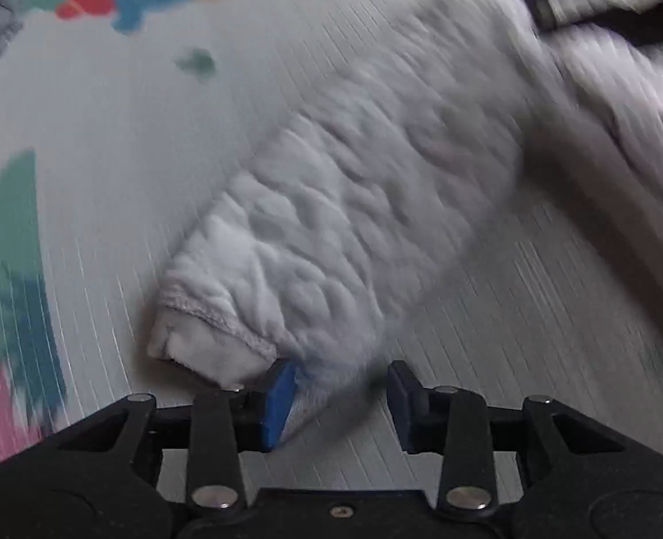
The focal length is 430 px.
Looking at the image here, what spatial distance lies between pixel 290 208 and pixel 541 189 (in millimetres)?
140

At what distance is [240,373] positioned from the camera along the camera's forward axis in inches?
6.04

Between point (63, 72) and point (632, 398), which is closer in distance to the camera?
point (632, 398)

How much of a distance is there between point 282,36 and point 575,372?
26.0 cm

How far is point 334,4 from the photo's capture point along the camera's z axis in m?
0.267

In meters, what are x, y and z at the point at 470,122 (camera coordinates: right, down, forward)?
(0.073, -0.077, 0.210)

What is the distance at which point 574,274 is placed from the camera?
204 mm

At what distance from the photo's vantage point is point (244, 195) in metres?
0.179

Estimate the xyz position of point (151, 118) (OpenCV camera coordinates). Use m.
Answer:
(-0.101, -0.084, 0.217)

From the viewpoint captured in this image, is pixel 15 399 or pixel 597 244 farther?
pixel 597 244

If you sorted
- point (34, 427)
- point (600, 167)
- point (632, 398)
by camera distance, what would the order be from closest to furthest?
1. point (34, 427)
2. point (632, 398)
3. point (600, 167)

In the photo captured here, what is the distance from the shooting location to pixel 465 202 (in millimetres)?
202

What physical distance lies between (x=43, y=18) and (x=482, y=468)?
398 mm

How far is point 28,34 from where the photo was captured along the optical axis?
24.1 cm

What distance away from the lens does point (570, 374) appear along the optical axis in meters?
0.185

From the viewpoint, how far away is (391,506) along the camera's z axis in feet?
0.199

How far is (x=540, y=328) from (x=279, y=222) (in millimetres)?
133

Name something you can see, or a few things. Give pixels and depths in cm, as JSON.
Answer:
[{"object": "cartoon-printed play mat", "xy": [110, 131], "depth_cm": 21.2}, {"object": "cuff", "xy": [207, 327], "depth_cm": 15.7}]
